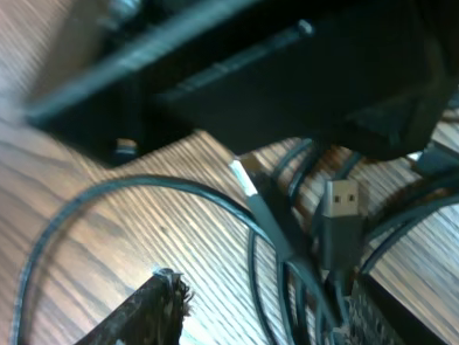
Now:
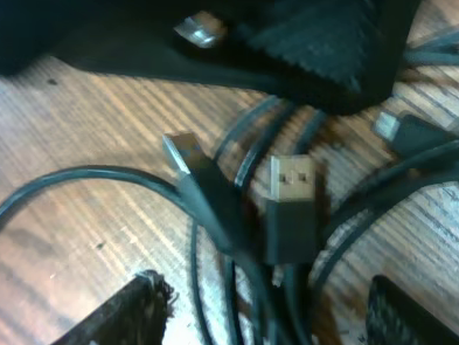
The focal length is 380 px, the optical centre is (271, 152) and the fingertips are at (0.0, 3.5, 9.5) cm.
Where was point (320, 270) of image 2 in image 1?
[363, 266]
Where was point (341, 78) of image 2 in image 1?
[387, 133]
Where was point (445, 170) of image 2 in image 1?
out of view
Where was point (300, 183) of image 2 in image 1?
[349, 202]
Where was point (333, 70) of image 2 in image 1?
[382, 127]
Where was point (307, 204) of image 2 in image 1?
[354, 218]
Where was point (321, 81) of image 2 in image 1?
[371, 133]
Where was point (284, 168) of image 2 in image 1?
[336, 191]
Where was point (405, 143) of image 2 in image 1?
[431, 167]
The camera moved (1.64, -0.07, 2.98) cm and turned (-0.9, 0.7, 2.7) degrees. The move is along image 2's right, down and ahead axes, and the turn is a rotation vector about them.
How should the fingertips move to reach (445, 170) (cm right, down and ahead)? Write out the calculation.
Same point in image 1: out of view, so can't triangulate
Depth by eye ≈ 10.4 cm
Right of the camera = (x - centre x) × depth / focal length = (445 - 271) × 10.4 / 380 = 4.8 cm
Down from the camera = (y - centre y) × depth / focal length = (170 - 152) × 10.4 / 380 = 0.5 cm
Offset = (right, down, depth) - fingertips = (4.8, 0.5, 10.4) - (0.0, 3.5, 9.5) = (4.8, -3.0, 0.9) cm
Between the fingers? no
